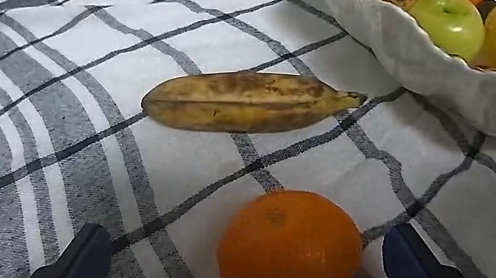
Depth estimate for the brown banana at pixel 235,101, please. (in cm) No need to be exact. That's 17 centimeters.
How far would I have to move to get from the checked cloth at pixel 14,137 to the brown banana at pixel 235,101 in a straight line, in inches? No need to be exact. Close to 5 inches.
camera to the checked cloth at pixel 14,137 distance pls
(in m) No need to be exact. Somewhere near 0.19 meters.
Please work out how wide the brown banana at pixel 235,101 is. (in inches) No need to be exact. Something like 1 inch.
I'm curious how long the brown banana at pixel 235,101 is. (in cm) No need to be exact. 11 centimeters, roughly.
